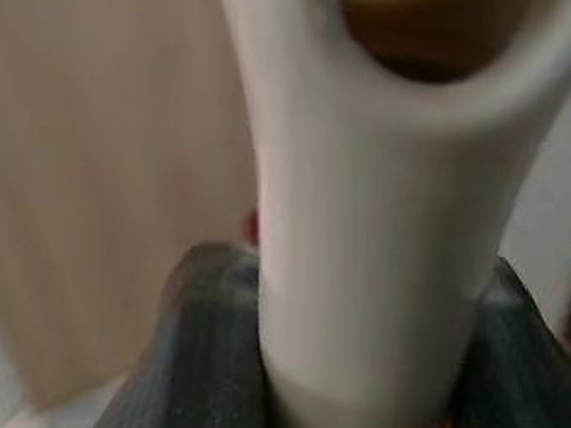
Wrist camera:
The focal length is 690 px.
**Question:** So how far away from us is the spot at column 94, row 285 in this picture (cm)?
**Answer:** 97.8

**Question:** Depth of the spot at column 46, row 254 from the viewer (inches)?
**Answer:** 36.1

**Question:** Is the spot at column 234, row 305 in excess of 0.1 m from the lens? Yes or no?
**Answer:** no

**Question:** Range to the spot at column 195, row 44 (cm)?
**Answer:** 89.1

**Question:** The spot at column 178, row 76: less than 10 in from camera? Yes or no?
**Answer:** no

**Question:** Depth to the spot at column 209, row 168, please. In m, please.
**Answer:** 0.990

